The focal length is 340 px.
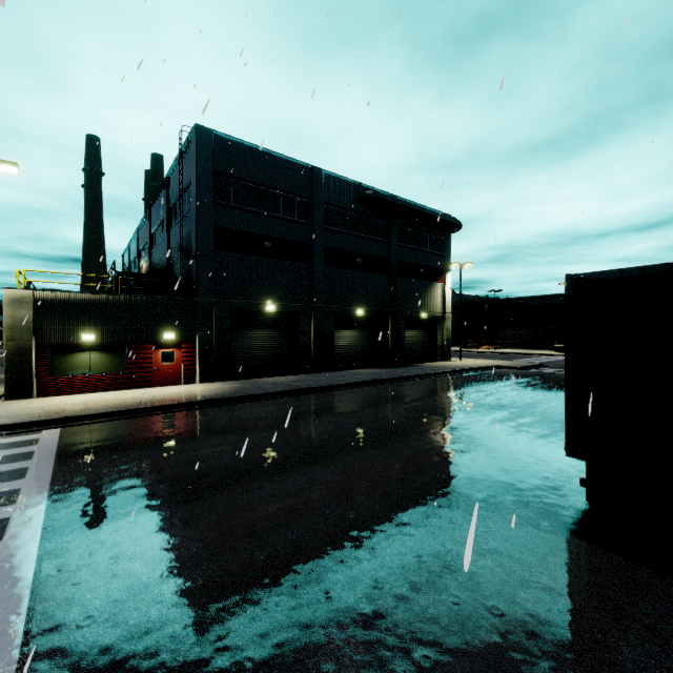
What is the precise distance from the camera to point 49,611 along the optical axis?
382cm

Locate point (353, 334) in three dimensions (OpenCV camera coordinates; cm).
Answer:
(141, -13, 2734)

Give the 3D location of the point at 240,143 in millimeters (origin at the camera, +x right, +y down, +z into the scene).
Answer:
(-6040, -12114, 21125)

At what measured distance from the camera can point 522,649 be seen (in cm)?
334

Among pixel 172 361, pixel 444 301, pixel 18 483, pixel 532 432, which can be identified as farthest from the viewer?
pixel 444 301

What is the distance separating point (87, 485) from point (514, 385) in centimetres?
2053

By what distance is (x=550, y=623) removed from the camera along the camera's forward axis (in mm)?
3646

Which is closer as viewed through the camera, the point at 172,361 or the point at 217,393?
the point at 217,393

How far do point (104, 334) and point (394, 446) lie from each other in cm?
1557

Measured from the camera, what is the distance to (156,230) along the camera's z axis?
30828 mm

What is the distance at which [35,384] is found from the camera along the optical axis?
15305 millimetres

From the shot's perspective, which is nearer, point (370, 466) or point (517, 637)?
point (517, 637)

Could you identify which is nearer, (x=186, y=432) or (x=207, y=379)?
(x=186, y=432)

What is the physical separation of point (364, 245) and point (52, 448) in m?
23.4

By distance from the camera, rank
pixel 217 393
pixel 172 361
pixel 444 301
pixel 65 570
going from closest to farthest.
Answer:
pixel 65 570
pixel 217 393
pixel 172 361
pixel 444 301

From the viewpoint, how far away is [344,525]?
217 inches

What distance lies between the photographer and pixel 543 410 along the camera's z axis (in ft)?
44.5

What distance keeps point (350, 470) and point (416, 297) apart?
25.8 m

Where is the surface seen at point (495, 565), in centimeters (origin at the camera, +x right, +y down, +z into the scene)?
(216, 310, 455)

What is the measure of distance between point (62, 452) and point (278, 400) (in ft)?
27.3

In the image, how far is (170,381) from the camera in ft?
61.9

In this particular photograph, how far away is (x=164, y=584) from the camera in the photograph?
4.23m

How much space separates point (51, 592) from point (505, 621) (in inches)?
210
